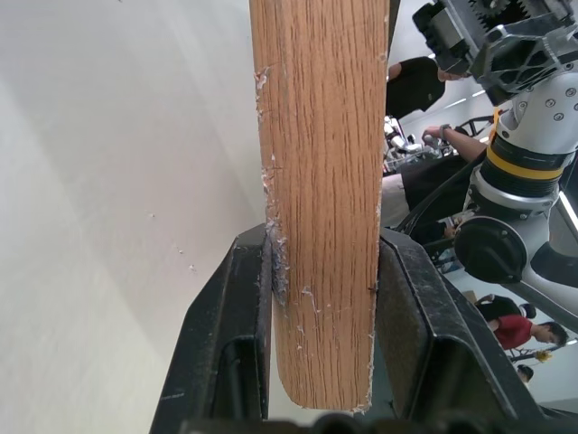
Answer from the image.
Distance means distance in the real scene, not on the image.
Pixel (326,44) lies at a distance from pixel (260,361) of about 2.6 in.
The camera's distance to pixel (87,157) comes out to 5.9 in.
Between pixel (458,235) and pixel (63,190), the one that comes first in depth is pixel (63,190).
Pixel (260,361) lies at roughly 2.4 in from the camera.
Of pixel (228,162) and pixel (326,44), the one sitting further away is pixel (228,162).
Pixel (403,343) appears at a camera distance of 2.6 in.
